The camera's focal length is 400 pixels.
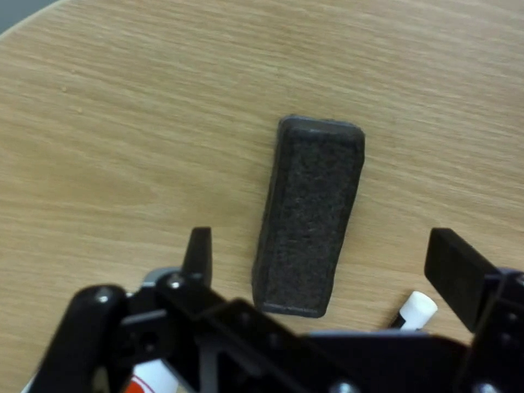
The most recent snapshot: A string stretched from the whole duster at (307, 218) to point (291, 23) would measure 11 cm.
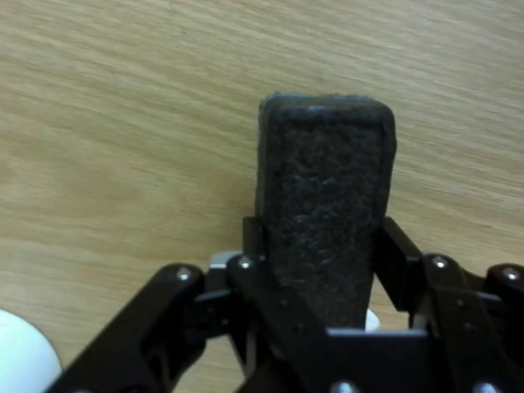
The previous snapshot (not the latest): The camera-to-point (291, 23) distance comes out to 23 cm.
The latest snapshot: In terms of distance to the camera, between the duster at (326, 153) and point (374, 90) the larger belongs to point (374, 90).
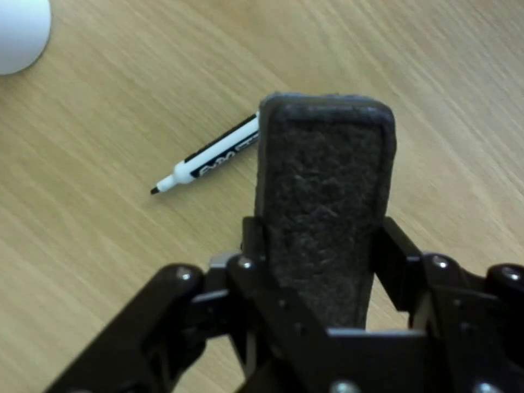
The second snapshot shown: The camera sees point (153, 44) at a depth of 18 cm.
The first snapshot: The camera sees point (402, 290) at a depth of 29 cm.
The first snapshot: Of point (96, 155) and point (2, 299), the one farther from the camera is point (2, 299).
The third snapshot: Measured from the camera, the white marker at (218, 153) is 28 cm away.
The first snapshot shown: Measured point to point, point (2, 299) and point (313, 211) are 24 cm apart.
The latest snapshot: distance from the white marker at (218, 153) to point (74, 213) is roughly 14 cm
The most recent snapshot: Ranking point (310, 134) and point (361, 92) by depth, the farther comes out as point (361, 92).
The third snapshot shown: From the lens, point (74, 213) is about 32 cm away.
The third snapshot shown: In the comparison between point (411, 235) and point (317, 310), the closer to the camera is point (317, 310).
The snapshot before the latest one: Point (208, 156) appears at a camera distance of 20 cm.
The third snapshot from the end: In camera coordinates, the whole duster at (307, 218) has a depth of 25 cm.
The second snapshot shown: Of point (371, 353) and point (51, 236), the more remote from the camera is point (51, 236).
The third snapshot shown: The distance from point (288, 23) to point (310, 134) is 16 cm.
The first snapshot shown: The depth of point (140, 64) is 23 cm.
